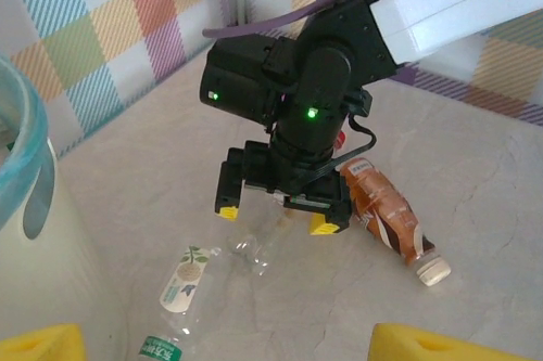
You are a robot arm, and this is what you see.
Question: Suppose the picture is rotated 360 degrees. Which side of the gripper would the white cap at (436, 270) then be on, left or right?
Answer: right

Question: To measure how far the white cap at (436, 270) is from the gripper, holding the tape's zero end at the gripper, which way would the tape run as seen from the camera, left or right?
Answer: right

Question: Suppose the planner mirrors the frame horizontally. Which side, right or left, holds the orange-labelled bottle at (379, 206)?
Answer: left

